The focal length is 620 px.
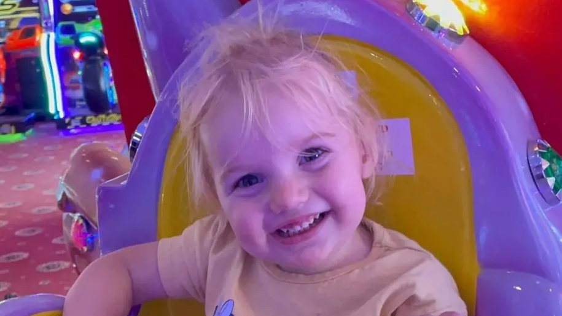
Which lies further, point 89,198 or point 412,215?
point 89,198

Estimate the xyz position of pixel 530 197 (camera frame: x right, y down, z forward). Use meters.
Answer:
(0.21, 0.03, 0.52)

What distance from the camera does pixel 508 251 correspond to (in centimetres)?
53

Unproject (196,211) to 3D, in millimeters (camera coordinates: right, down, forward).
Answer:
(-92, 58, 672)

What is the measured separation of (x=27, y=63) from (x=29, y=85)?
0.11 meters

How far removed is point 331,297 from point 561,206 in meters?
0.22

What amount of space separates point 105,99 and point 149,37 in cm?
237

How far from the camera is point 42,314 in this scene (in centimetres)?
60

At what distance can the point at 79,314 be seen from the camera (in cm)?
59

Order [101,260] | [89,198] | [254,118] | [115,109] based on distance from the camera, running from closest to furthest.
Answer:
[254,118] → [101,260] → [89,198] → [115,109]

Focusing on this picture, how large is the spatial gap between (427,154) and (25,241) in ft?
5.01

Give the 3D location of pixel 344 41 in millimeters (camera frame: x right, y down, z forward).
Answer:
(61, -111, 592)

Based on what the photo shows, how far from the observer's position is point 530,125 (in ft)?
1.89

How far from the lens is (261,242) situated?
1.71 ft

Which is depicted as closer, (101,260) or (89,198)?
(101,260)

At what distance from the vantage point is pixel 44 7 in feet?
10.0

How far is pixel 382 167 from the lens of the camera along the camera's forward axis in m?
0.58

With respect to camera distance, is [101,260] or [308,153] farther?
[101,260]

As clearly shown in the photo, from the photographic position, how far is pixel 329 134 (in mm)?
521

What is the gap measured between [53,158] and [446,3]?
2302mm

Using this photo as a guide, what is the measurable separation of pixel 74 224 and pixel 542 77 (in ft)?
2.46

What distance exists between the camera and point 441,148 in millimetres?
557

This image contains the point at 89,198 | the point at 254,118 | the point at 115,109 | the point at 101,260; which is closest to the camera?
the point at 254,118
